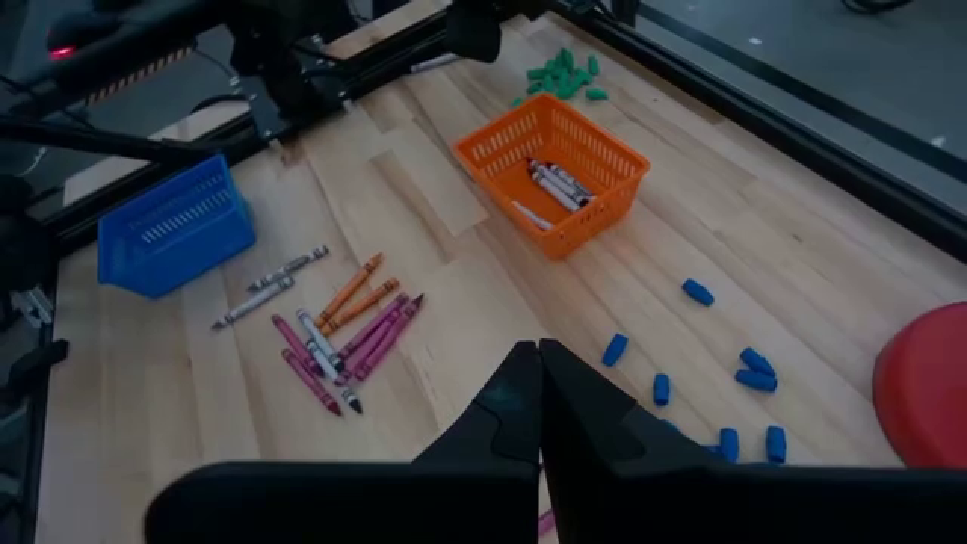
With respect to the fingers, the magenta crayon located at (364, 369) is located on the left.
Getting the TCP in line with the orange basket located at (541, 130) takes 4.4 centimeters to the right and 1.6 centimeters up.
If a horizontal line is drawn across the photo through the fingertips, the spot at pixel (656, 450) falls below it.
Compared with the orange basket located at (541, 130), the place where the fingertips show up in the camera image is lower.
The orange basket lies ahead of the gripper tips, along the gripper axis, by 43.0 centimeters.
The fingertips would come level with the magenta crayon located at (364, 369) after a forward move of 26.3 centimeters.
